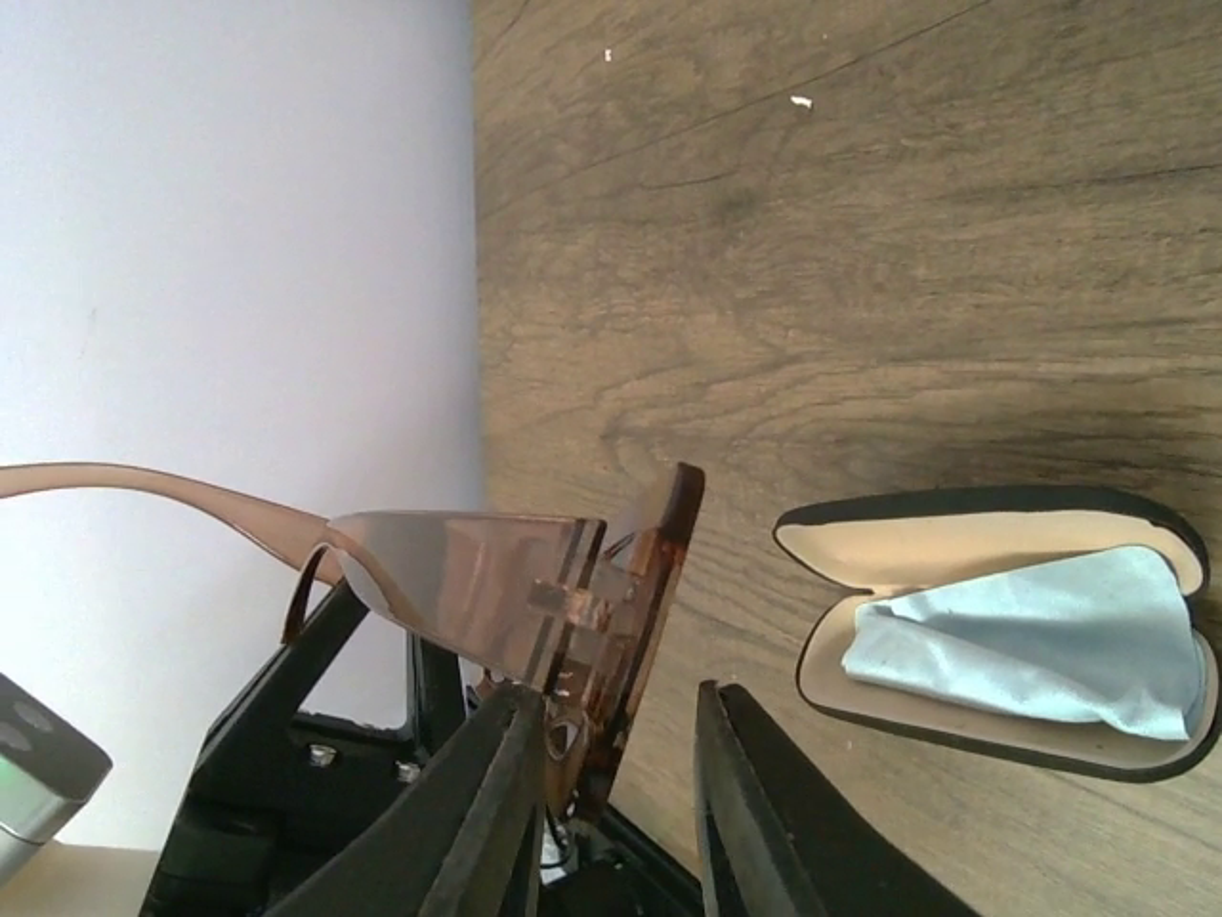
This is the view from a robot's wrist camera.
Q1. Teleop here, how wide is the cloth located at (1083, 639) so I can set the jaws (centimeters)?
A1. 5.6 cm

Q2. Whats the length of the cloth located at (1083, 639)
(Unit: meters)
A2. 0.112 m

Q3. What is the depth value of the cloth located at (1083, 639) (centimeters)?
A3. 26.1 cm

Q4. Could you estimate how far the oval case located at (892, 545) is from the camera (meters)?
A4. 0.303 m

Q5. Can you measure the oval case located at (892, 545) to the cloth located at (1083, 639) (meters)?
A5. 0.073 m

